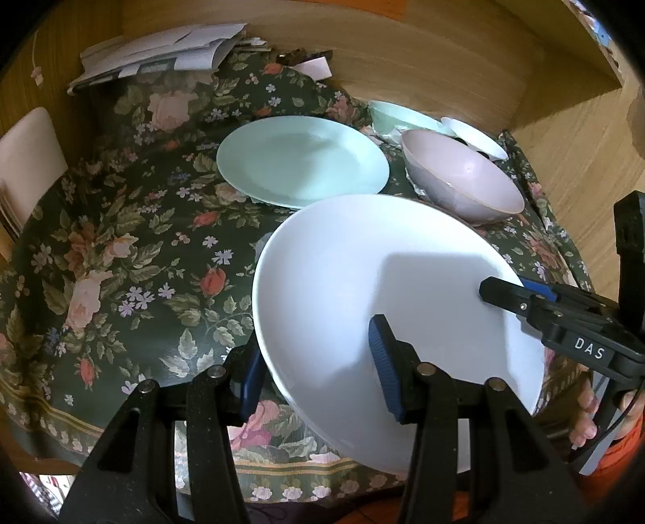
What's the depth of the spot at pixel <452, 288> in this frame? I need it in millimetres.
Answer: 161 millimetres
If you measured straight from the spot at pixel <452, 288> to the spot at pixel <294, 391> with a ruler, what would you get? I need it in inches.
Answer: 5.2 inches
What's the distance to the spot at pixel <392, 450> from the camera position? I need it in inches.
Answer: 2.9 inches
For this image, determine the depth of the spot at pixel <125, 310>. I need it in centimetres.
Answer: 12.6 centimetres
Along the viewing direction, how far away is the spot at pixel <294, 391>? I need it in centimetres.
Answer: 8.6 centimetres
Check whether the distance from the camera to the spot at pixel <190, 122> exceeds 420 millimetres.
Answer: No
